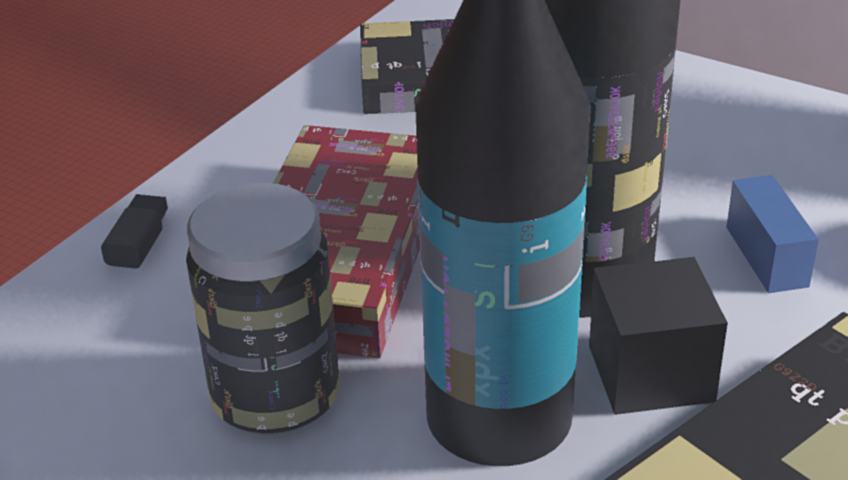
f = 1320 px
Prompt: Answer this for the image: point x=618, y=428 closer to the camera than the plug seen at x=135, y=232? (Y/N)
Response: Y

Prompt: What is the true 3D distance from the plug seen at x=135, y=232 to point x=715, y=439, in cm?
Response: Best guess: 36.7 centimeters.

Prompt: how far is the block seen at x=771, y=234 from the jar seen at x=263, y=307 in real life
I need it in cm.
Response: My estimate is 30.0 centimeters.

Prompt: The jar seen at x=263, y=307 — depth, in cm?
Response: 62.0 centimeters, roughly.

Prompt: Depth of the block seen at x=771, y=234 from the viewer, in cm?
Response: The depth is 74.3 centimeters.

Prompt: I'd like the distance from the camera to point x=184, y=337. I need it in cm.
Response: Roughly 73.9 centimeters from the viewpoint.

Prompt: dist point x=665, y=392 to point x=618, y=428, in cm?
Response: It comes to 3.1 centimeters.

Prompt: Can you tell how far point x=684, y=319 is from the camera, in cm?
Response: Somewhere near 65.7 centimeters.

